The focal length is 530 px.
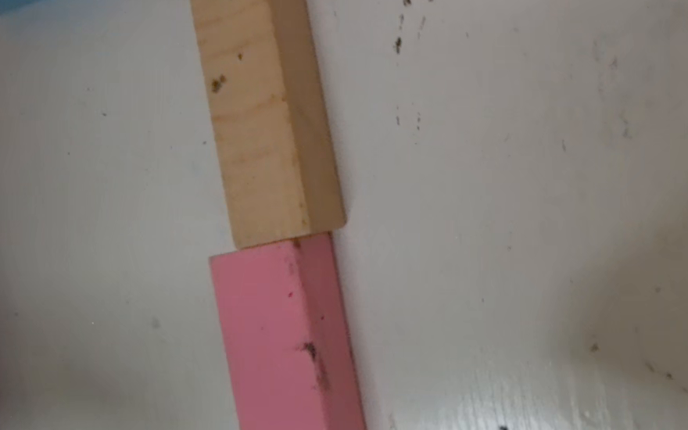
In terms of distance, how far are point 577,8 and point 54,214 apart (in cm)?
17.9

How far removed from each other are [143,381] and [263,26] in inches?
4.50

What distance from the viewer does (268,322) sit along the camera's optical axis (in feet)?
0.469

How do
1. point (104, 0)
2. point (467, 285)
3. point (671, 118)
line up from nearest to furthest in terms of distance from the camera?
1. point (671, 118)
2. point (467, 285)
3. point (104, 0)

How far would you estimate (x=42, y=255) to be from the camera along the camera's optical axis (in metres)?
0.211

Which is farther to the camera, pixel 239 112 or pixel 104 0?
pixel 104 0

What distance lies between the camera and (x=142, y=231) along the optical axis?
185 mm

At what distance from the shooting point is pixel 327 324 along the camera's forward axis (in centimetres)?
14.0

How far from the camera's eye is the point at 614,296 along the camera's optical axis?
0.109 m

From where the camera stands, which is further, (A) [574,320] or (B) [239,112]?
(B) [239,112]

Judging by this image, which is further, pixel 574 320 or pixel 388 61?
pixel 388 61

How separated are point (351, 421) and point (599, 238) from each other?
0.077m

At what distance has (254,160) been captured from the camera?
0.459ft

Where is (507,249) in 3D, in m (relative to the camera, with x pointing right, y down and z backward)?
(0.040, 0.008, -0.122)

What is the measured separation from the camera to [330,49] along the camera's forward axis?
0.145 metres

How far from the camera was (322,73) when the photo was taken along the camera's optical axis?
147mm

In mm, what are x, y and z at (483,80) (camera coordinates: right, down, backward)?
(34, -31, -122)

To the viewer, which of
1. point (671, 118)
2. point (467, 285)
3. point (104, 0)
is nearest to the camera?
point (671, 118)

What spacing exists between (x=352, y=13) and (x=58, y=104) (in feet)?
0.368

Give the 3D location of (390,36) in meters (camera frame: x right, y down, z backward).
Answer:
(0.013, -0.043, -0.135)

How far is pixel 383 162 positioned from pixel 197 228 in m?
0.065

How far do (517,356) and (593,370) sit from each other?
18 mm

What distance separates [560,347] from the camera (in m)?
0.117
